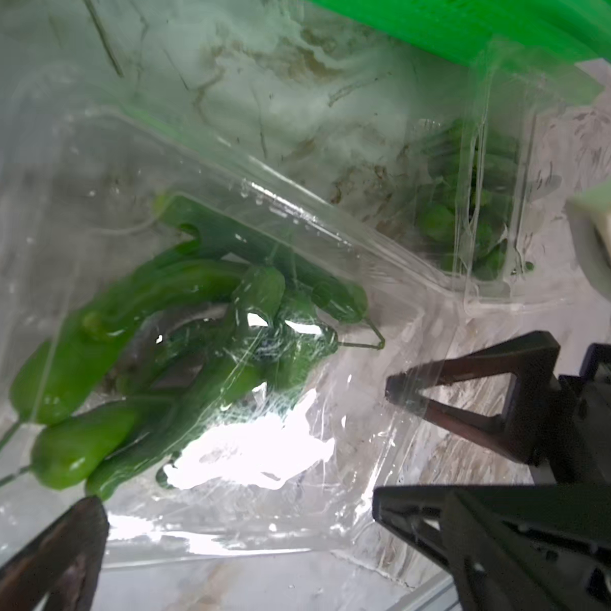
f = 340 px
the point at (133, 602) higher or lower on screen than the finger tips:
lower
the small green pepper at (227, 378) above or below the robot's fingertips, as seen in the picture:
above
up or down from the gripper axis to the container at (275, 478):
down
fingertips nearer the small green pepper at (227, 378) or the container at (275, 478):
the small green pepper
